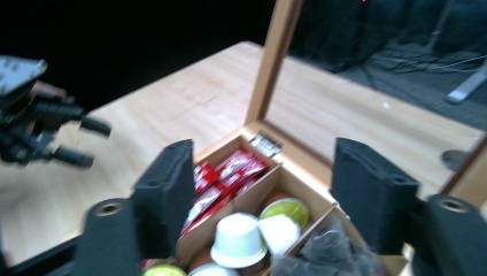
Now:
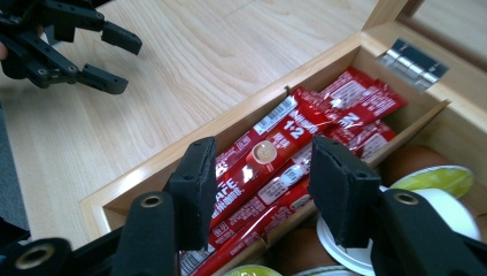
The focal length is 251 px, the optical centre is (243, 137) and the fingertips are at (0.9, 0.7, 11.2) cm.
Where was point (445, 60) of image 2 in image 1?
[282, 140]
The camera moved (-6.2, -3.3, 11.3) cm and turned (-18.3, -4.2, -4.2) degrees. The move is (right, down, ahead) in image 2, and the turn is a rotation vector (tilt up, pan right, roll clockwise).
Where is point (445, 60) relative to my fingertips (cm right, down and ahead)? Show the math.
Match in image 1: (282, 140)
Lens distortion: small
Without the rotation = (282, 140) rotated by (18.3, 4.2, 4.2) degrees = (306, 61)
Parallax in x = 306 - 445 = -139 px
Pixels from centre = 306 - 243 = 63 px
Depth = (focal length × move right - pixels from centre × move ahead) / parallax = (251 × (-6.2) - 63 × 11.3) / (-139) = (-1556.2 - 711.9) / (-139) = -2268.1 / (-139) = 16.3 cm
Right of the camera ≈ 13.3 cm
Down from the camera ≈ -5.1 cm
Offset = (right, down, depth) - fingertips = (13.3, -5.1, 16.3) - (0.9, 0.7, 11.2) = (12.4, -5.8, 5.1) cm
Between the fingers? no
